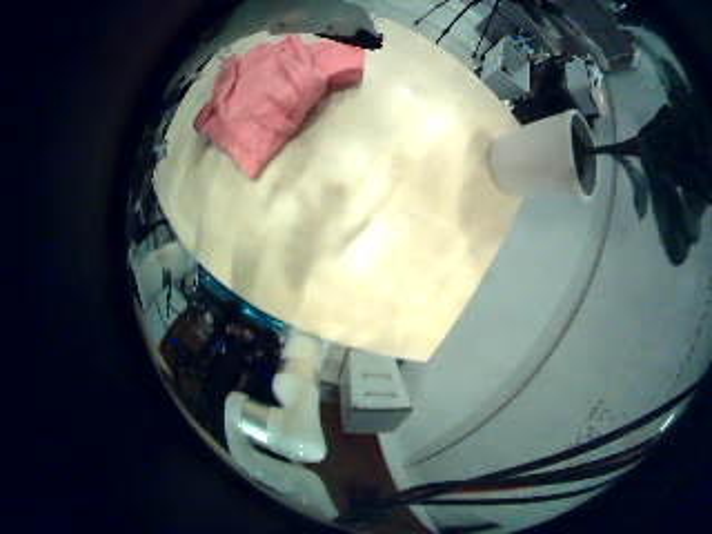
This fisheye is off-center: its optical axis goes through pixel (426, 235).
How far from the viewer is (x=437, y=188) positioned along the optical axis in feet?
1.149

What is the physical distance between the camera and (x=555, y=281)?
62.3 centimetres

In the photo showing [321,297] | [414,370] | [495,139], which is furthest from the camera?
[414,370]

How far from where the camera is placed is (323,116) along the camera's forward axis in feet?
0.788

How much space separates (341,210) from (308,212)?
64 millimetres

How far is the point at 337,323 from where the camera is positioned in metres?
0.323

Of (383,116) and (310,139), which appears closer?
(310,139)

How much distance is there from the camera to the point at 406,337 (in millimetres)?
393

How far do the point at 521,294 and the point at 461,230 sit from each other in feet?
1.976

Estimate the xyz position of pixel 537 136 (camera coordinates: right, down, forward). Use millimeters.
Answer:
(205, -183, 246)

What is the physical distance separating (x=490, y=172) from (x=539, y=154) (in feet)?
0.484

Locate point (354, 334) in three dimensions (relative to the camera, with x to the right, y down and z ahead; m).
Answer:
(-0.172, 0.238, 0.343)

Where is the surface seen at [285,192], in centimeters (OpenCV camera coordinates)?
(-26.1, -7.9, 24.5)

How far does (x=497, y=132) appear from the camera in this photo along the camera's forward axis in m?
0.380

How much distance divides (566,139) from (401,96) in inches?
12.65

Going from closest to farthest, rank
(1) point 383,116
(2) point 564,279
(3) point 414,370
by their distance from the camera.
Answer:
(1) point 383,116
(2) point 564,279
(3) point 414,370

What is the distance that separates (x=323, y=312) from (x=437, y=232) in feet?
1.017

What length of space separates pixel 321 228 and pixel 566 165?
1.460 ft

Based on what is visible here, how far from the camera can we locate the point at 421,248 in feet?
1.190

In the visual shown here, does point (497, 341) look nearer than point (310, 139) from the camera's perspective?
No

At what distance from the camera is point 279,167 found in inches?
9.06

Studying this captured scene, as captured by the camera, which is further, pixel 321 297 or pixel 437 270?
pixel 437 270

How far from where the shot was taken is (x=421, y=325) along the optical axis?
15.87 inches
